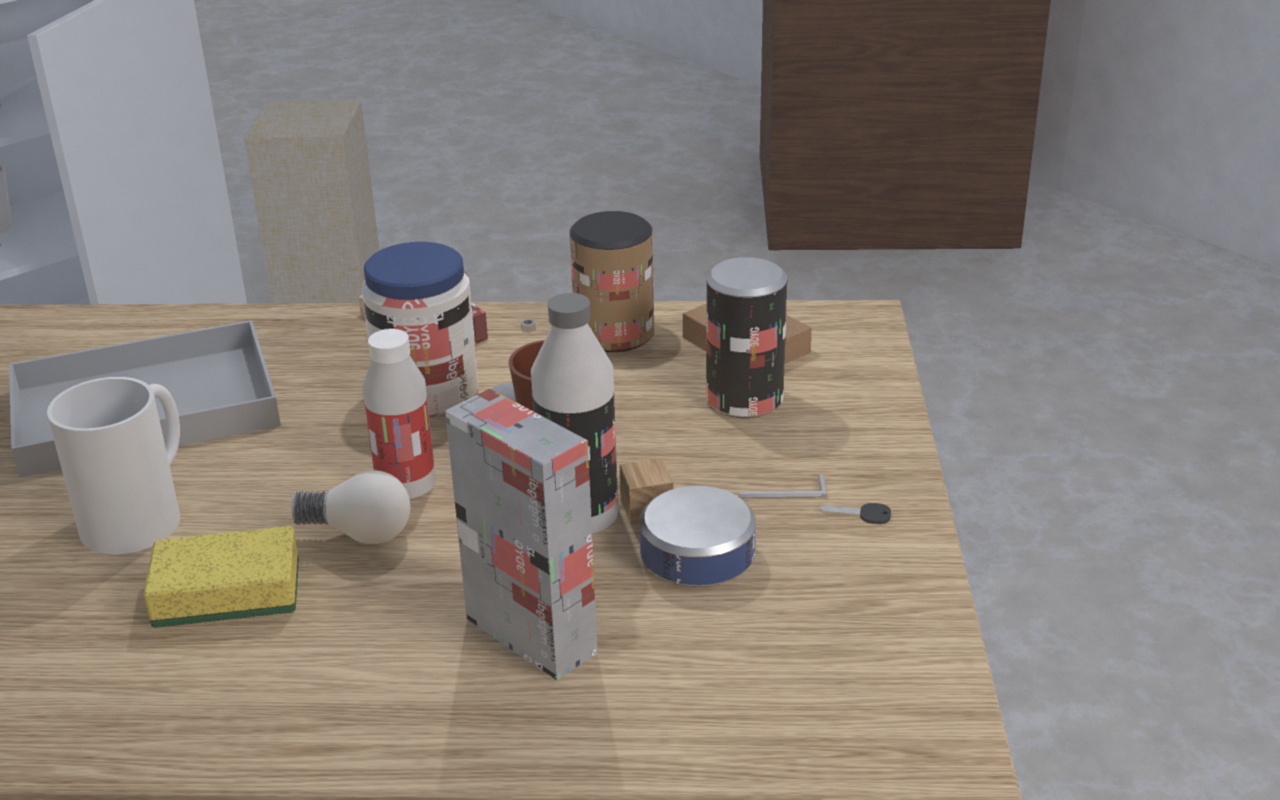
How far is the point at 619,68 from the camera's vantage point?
15.764 ft

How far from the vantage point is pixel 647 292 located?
1.38 m

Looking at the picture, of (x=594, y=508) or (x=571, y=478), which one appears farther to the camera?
(x=594, y=508)

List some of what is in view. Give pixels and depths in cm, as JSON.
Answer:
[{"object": "box", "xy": [524, 530], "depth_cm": 97.6}, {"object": "sponge", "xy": [222, 577], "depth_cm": 107.5}]

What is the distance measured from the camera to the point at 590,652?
103.8 centimetres

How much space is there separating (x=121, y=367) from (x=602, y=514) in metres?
0.50

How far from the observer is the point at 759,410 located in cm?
128.8

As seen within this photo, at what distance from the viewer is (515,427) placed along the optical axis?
38.08 inches

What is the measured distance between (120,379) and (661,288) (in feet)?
7.97

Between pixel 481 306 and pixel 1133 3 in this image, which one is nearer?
pixel 481 306

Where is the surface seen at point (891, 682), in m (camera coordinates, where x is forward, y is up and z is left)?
(1.014, -0.186, -0.166)

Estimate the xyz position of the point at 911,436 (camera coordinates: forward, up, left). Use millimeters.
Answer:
(1266, -30, -223)

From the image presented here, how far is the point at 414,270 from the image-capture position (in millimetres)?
1259

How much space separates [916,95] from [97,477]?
8.769 ft

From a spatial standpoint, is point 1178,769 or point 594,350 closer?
point 594,350

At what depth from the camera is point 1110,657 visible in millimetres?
2428

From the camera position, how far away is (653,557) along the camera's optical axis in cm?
110.3

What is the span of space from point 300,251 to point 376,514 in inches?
87.53
